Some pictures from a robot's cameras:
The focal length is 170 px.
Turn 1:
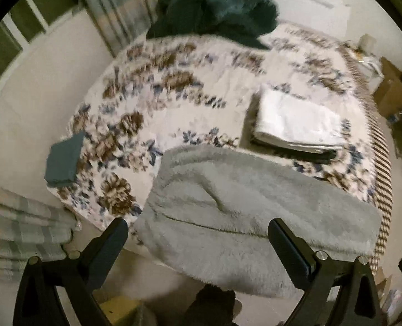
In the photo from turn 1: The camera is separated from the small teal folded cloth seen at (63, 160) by 601 millimeters.
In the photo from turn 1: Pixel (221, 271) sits 426 millimeters from the camera.
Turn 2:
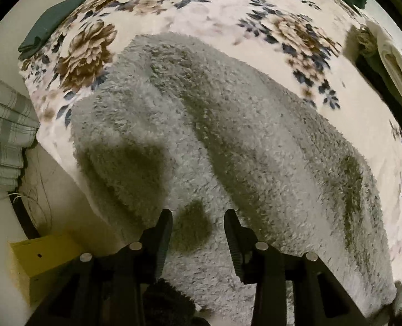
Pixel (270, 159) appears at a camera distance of 152 millimeters.
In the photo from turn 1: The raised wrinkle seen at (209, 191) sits 495 millimeters from the camera.
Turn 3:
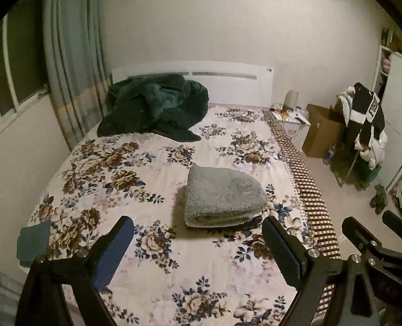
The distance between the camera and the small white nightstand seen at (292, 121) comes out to 1574 millimeters.
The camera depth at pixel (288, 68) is 1488 millimeters.
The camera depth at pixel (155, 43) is 1379 millimeters.
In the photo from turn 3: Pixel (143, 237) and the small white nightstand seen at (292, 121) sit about 1702 millimeters from each other.
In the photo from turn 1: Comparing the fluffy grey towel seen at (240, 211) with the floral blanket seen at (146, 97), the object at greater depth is the floral blanket.
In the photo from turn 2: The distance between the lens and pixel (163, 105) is 166 millimeters.
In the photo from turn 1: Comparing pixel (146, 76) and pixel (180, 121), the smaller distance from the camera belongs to pixel (180, 121).
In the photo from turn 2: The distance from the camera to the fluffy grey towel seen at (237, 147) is 156 millimeters.
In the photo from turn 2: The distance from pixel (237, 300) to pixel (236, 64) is 289 millimeters.
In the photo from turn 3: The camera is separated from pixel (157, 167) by 950 millimeters.
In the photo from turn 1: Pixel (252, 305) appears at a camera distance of 680 millimeters.
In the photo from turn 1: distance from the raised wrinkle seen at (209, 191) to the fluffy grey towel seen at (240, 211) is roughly 106 millimeters
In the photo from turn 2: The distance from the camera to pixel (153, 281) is 61 millimeters.
